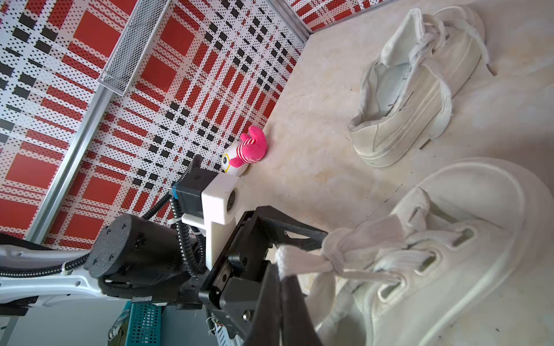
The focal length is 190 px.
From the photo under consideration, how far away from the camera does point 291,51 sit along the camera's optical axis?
2.482 feet

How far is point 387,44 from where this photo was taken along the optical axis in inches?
10.19

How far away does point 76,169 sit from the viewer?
50.0 centimetres

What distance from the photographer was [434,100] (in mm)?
269

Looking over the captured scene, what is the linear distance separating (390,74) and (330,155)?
17.4 cm

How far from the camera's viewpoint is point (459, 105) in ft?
0.897

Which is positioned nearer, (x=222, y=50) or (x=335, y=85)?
(x=335, y=85)

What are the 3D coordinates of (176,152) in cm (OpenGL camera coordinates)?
(-33.7, 5.4, -63.8)

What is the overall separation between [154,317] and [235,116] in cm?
74.3

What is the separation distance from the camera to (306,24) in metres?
0.710

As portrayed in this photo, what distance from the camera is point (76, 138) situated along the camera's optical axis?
1.566 ft

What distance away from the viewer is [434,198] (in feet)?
0.605

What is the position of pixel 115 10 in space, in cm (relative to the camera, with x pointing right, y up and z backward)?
(-39.5, 35.8, -46.6)

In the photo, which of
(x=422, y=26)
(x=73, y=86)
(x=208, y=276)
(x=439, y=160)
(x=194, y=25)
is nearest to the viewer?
(x=208, y=276)

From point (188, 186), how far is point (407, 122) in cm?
29.0

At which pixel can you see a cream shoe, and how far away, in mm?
[465,240], 153 mm

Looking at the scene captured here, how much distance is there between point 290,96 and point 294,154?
0.751 ft

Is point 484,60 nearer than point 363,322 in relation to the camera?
No
